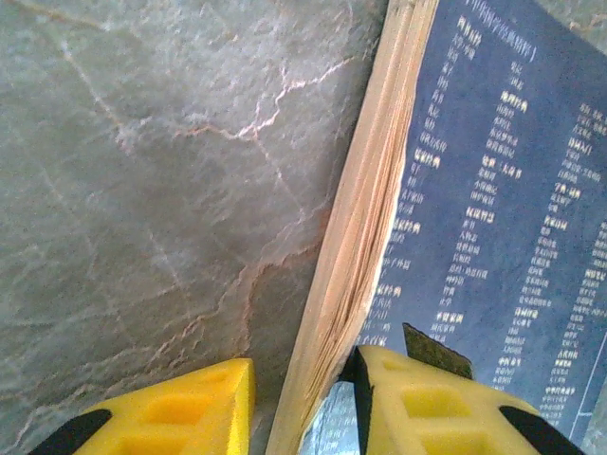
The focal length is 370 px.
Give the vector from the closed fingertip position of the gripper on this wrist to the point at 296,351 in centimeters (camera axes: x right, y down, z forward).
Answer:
(-0.2, -0.2, 0.5)

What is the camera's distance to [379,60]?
0.092 m

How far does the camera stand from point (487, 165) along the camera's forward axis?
0.361ft

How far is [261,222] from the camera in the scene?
90 mm

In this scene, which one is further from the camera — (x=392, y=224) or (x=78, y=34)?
(x=392, y=224)

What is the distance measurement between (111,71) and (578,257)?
0.151 meters

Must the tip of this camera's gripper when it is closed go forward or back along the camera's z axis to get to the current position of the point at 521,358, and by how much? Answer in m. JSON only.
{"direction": "forward", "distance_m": 0.033}

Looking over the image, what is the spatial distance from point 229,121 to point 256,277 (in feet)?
0.122

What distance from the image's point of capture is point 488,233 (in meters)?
0.114

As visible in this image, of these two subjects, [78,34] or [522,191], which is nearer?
[78,34]

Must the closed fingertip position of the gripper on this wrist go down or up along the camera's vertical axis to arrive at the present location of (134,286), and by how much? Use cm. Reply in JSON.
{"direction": "up", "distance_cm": 2.2}

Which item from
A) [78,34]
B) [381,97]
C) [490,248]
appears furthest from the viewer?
[490,248]

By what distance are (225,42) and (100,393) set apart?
0.083 metres

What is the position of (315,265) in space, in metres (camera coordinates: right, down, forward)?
(0.004, 0.010, 0.097)

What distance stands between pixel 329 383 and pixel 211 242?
0.164 feet

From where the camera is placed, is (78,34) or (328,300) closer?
(78,34)

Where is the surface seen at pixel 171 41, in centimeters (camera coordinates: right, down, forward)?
(-2.6, -3.8, 7.6)

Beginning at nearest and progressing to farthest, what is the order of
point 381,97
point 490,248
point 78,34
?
1. point 78,34
2. point 381,97
3. point 490,248

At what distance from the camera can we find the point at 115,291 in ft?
0.264

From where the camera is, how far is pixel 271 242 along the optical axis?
0.092m

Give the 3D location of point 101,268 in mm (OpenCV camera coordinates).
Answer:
(-42, 9, 79)

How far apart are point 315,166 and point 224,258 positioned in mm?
31

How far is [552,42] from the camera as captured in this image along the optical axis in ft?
0.366

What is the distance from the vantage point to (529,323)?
12.5cm

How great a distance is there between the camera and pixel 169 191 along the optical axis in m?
0.081

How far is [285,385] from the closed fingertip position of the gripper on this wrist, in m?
0.011

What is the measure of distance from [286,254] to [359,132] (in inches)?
1.40
